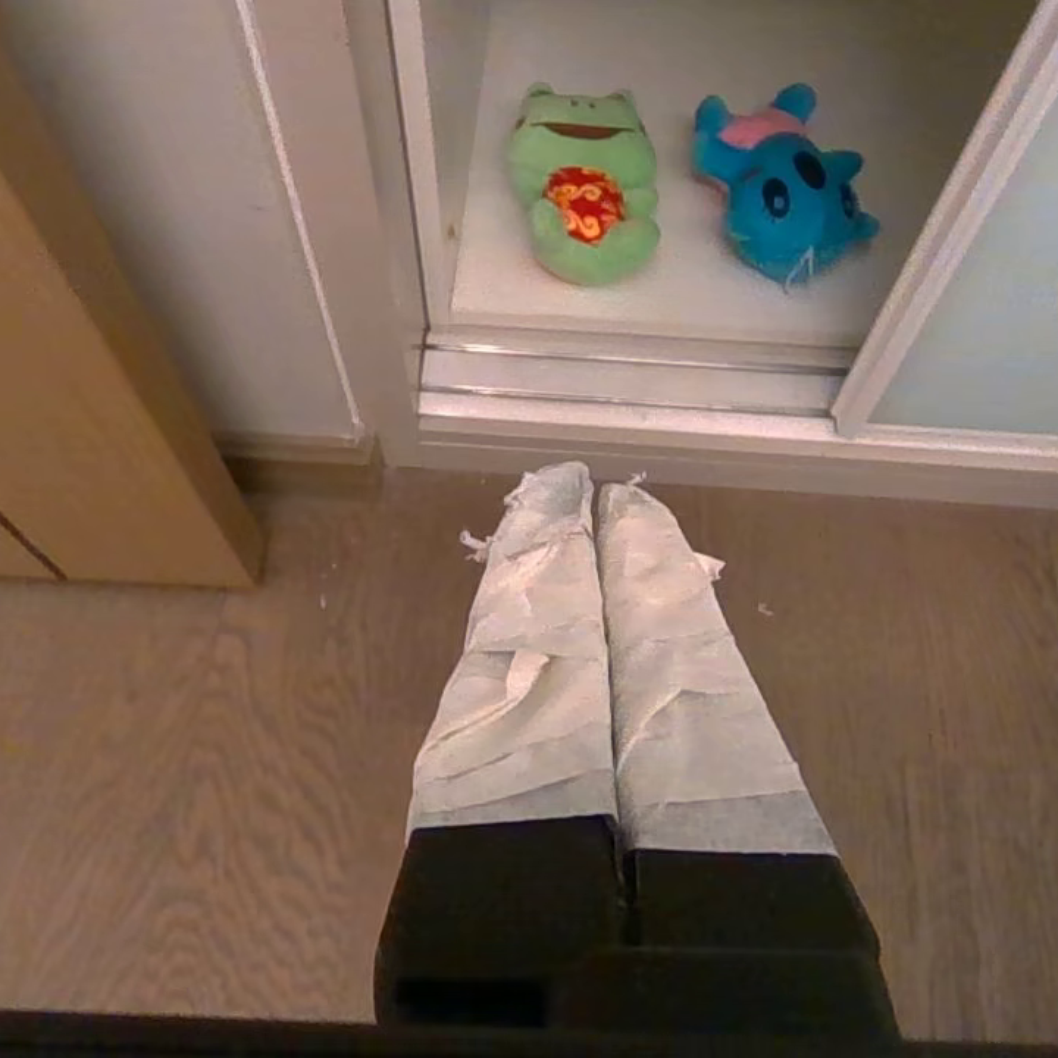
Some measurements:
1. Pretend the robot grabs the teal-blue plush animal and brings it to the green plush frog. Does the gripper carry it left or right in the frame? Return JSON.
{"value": "left"}
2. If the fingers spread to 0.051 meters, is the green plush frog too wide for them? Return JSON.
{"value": true}
